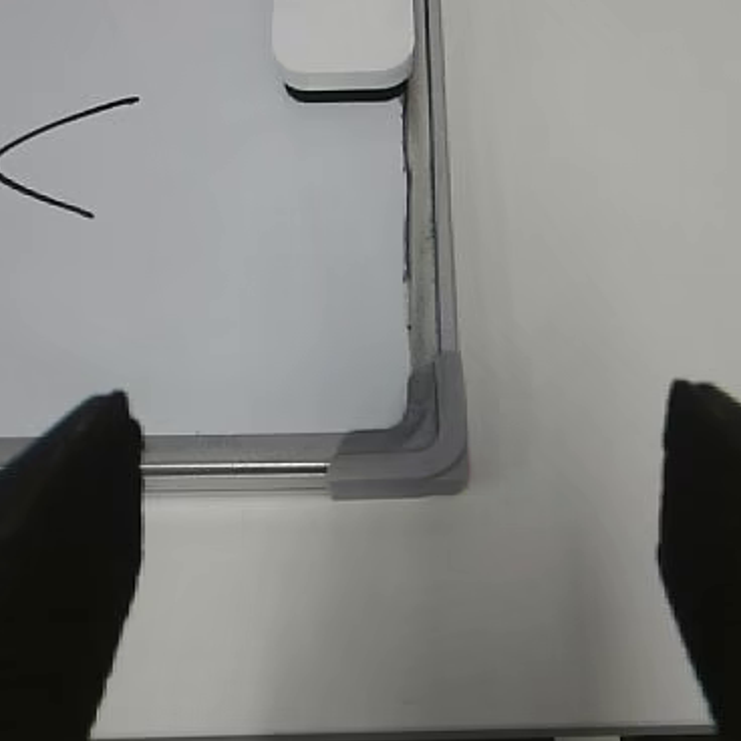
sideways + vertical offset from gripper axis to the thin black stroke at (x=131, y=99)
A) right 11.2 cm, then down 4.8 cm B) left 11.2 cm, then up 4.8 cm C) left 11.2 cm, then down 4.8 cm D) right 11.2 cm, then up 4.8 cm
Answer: C
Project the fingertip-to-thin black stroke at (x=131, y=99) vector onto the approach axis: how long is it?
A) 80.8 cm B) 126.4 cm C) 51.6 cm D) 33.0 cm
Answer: D
